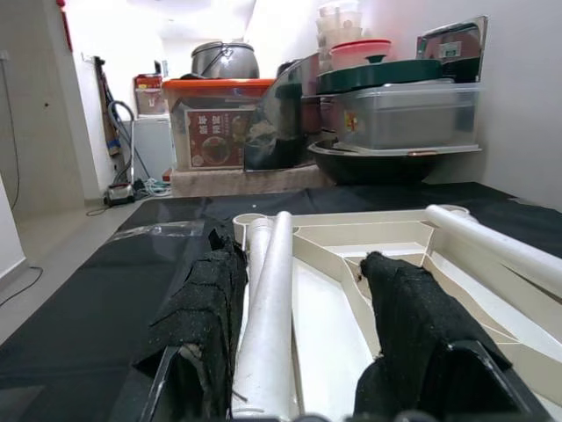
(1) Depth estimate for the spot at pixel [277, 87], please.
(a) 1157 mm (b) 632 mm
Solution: a
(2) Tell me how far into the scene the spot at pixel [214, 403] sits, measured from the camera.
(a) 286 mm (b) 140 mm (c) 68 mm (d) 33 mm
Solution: c
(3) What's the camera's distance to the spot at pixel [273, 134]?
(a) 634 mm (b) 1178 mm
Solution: b
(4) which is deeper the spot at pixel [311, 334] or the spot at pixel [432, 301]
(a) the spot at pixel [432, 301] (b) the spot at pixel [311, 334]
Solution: b
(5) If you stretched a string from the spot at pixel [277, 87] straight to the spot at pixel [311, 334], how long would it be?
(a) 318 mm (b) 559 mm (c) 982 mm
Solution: c
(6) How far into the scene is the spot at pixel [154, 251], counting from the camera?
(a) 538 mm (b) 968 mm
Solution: a
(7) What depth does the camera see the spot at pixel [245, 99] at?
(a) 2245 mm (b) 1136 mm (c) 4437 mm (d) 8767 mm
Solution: b
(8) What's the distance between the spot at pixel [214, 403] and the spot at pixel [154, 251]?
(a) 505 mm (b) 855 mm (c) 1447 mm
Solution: a
